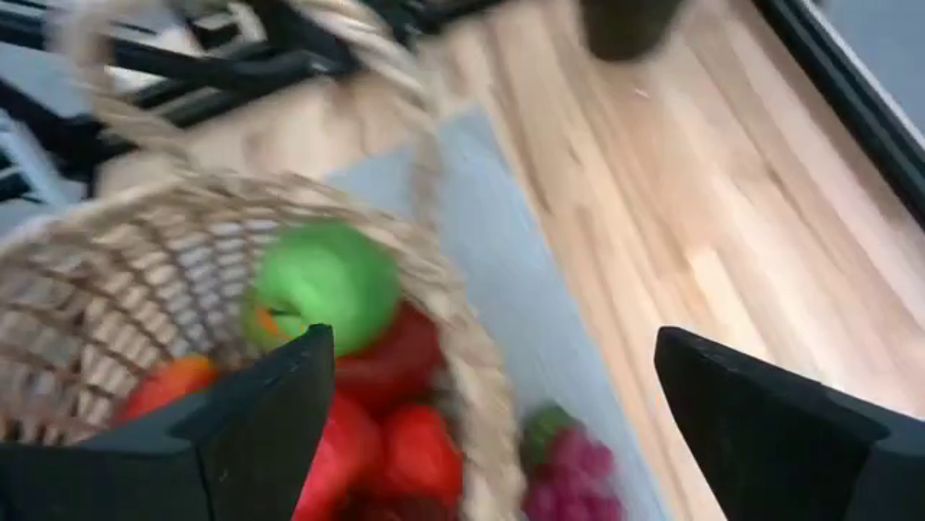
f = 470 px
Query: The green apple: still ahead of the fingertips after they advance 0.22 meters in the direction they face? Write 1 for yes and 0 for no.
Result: 0
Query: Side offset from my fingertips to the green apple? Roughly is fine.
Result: left by 0.08 meters
